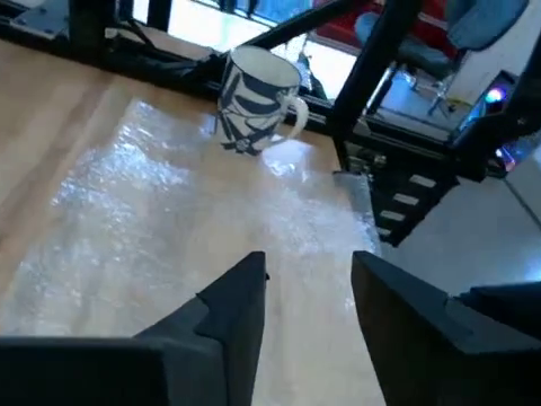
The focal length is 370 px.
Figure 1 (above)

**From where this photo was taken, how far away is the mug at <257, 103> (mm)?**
That's 375 millimeters.

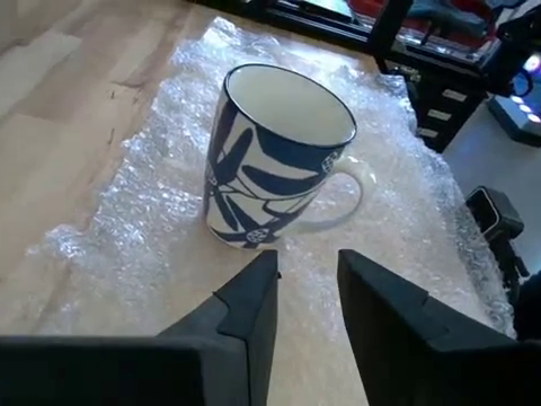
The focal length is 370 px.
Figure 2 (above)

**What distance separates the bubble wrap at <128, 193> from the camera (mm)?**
Looks like 269 millimeters.

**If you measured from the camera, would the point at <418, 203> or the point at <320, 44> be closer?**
That would be the point at <418, 203>.

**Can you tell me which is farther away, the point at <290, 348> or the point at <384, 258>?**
That's the point at <384, 258>.

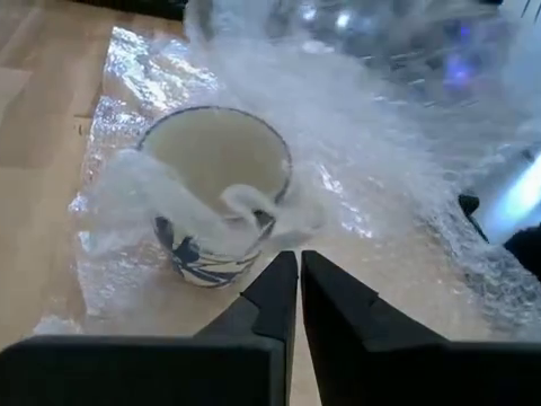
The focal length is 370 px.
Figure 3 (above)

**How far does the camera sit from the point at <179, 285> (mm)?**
That's 256 millimeters.

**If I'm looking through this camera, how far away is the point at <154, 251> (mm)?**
It's about 268 millimeters away.

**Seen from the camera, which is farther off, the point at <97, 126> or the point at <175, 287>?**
That would be the point at <97, 126>.

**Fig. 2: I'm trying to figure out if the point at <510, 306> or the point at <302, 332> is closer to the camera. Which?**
The closer one is the point at <302, 332>.

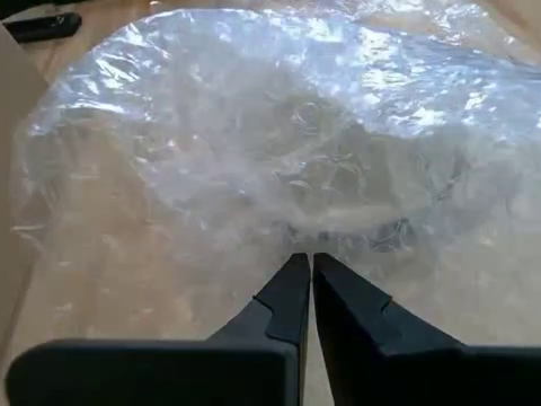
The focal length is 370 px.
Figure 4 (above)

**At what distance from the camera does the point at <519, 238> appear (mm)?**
I'd say 198 millimeters.

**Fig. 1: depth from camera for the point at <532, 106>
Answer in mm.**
Around 519 millimeters.

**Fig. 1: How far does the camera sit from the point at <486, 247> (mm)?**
The camera is 1960 millimeters from the point at <486, 247>.

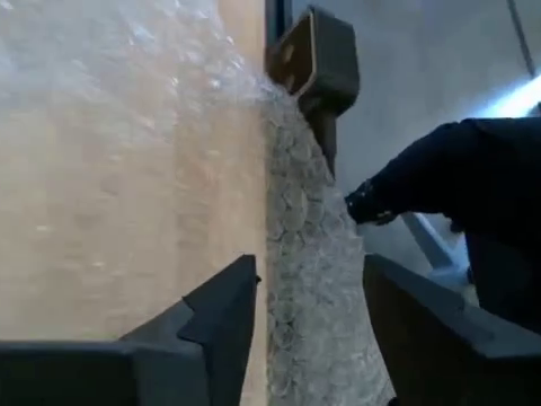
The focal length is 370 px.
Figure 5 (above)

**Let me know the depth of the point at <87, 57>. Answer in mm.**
Roughly 158 millimeters.

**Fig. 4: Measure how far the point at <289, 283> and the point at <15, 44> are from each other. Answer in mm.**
288 millimeters

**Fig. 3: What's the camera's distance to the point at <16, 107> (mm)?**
Roughly 346 millimeters.

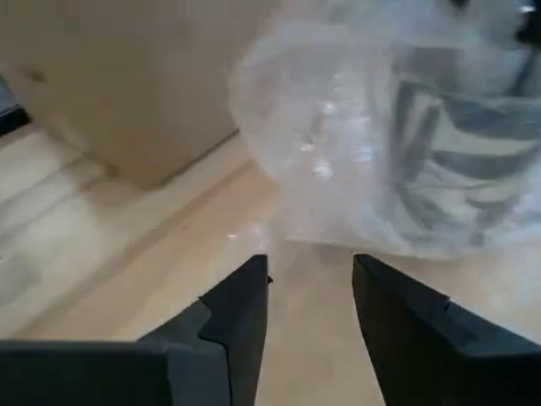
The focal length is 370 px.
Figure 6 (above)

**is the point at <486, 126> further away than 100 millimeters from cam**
yes

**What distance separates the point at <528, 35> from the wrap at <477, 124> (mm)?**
That's roughly 44 millimeters.

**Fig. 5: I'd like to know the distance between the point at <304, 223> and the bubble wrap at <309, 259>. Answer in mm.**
Looks like 18 millimeters.

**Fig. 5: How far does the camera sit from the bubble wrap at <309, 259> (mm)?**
Roughly 175 millimeters.

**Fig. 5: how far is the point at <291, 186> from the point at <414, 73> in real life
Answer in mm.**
They're about 1585 millimeters apart.

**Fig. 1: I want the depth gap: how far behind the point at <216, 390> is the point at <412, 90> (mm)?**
Depth difference is 3128 millimeters.

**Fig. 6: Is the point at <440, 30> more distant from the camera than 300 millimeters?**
no

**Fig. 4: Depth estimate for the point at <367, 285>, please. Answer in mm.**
The depth is 81 millimeters.

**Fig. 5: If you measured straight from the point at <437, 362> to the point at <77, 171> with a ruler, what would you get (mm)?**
My estimate is 138 millimeters.

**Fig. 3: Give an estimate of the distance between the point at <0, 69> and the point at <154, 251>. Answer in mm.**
It's about 293 millimeters.

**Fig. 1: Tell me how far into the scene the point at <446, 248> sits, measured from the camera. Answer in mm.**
About 1825 millimeters.

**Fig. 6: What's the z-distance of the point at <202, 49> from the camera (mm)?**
About 268 millimeters.

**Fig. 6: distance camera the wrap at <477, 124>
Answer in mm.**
183 millimeters.

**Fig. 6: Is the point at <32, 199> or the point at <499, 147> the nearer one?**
It's the point at <499, 147>.

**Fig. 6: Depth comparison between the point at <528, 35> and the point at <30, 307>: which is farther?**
I'd go with the point at <30, 307>.

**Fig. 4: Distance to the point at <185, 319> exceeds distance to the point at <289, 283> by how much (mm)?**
The point at <185, 319> sits 117 millimeters further back.

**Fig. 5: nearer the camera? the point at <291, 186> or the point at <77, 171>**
The point at <77, 171> sits closer.

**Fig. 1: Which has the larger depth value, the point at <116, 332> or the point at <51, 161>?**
Farther: the point at <51, 161>

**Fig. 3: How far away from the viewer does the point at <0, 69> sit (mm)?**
Around 384 millimeters.

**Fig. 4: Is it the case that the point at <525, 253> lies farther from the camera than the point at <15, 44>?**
no

